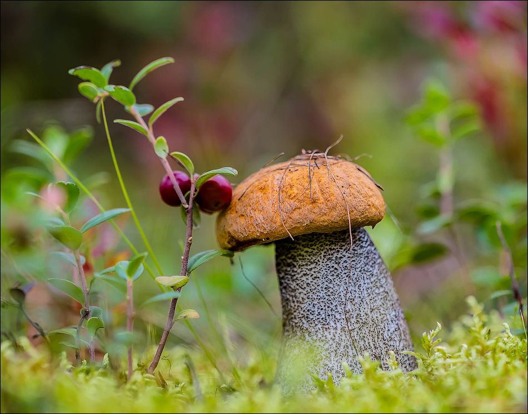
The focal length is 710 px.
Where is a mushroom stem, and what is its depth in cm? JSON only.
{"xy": [336, 308], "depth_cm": 18.9}
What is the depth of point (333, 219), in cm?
17.4
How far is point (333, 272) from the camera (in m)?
0.190
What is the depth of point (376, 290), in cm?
19.2
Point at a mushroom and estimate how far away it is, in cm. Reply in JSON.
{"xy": [322, 265], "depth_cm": 19.0}
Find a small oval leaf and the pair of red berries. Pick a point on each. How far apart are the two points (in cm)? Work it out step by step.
Small oval leaf: at (103, 218), depth ≈ 16.7 cm
Pair of red berries: at (205, 195), depth ≈ 18.2 cm
Gap across the image ≈ 2.4 cm
Depth gap = 18.2 − 16.7 = 1.5 cm
Straight-line distance = √(gap across the image² + depth gap²) = √(2.4² + 1.5²) = 2.8 cm
